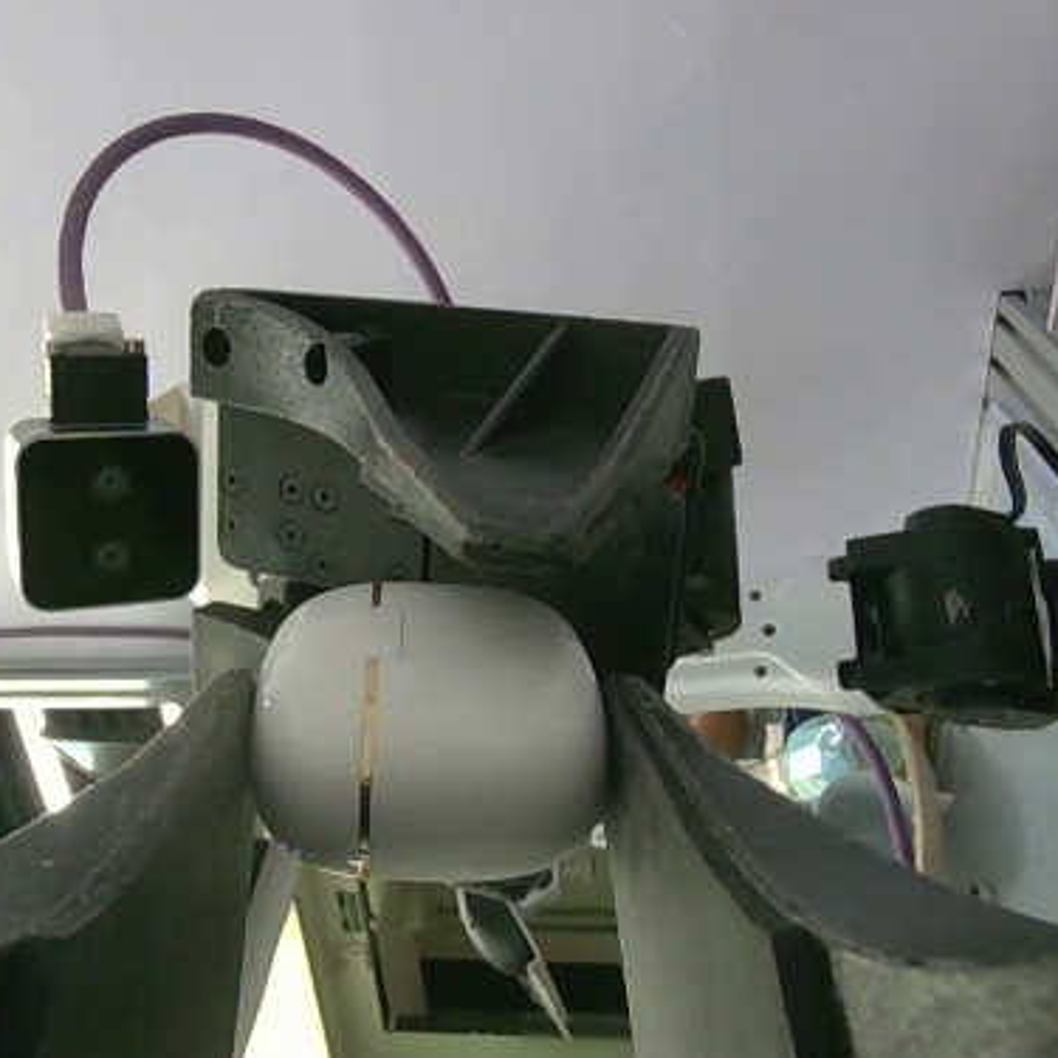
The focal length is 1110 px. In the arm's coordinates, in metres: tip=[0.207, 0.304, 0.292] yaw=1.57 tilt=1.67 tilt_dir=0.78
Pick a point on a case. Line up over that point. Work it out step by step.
Case: pixel (433, 732)
Spot straight below the gripper: right of the picture
Gap right in the picture ≈ -0.020 m
Gap up in the picture ≈ 0.001 m
Picture right, in the arm's axes = (cos(yaw), sin(yaw)) = (cos(1.57), sin(1.57)) = (0.001, 1.000)
Picture up, in the arm's axes = (-sin(yaw), cos(yaw)) = (-1.000, 0.001)
Move = gap right * picture right + gap up * picture up = -0.020 * (0.001, 1.000) + 0.001 * (-1.000, 0.001) = (-0.001, -0.020) m
Target = tip + move = (0.207, 0.304) + (-0.001, -0.020) = (0.206, 0.284) m
Length of the move = sqrt((-0.001)^2 + (-0.020)^2) = 0.02002 m
Lined up already (within 0.02 m)? 0.02002 >= 0.02, so no
